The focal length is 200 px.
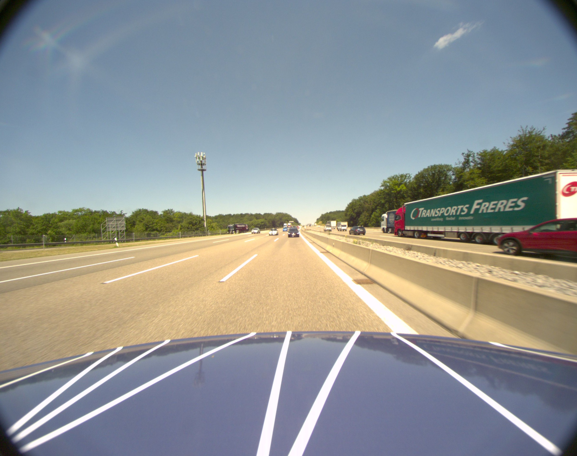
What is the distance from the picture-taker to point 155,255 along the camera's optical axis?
1349 cm

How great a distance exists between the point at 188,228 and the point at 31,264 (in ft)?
175

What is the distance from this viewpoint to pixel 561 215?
9879 mm

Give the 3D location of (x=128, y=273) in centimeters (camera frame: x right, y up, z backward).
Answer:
(-636, -172, -800)

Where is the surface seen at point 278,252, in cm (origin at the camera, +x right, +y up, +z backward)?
(-77, -148, -1371)

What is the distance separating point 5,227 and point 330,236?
9812cm

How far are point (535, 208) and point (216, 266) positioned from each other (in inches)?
668

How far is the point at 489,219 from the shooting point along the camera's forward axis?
13615 millimetres

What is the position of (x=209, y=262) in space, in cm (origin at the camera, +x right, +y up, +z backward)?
(-401, -162, -1020)

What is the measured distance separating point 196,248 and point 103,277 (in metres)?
10.0

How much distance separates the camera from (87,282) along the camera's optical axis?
22.2 ft

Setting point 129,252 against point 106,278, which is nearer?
point 106,278

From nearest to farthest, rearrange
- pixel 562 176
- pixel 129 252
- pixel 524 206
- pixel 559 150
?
pixel 562 176
pixel 524 206
pixel 129 252
pixel 559 150

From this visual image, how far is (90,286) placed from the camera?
6261mm

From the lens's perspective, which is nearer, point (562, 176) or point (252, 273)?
point (252, 273)

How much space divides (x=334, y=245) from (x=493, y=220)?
441 inches

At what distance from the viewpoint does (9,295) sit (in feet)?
18.3

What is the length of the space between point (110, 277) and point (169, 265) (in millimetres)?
2293

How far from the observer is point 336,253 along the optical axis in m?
10.4

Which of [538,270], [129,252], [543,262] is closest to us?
[538,270]

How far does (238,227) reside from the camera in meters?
71.7

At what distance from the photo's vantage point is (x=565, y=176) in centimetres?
972

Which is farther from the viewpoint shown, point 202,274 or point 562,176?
point 562,176
